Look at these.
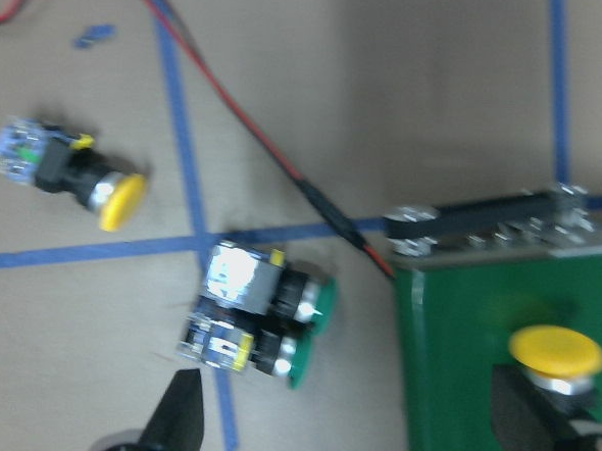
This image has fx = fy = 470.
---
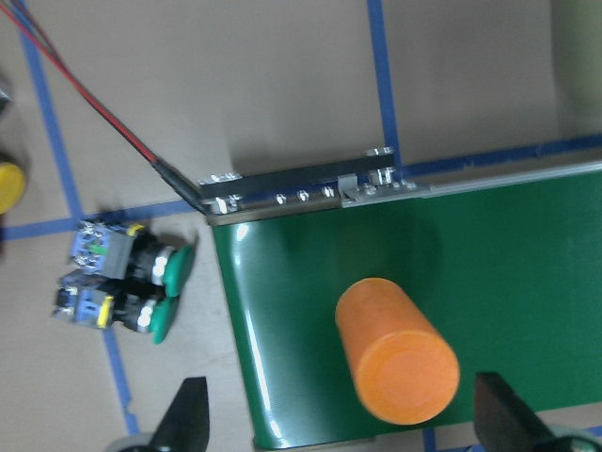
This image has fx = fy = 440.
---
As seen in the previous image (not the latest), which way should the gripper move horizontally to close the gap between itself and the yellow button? right
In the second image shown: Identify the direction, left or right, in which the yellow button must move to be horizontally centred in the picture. right
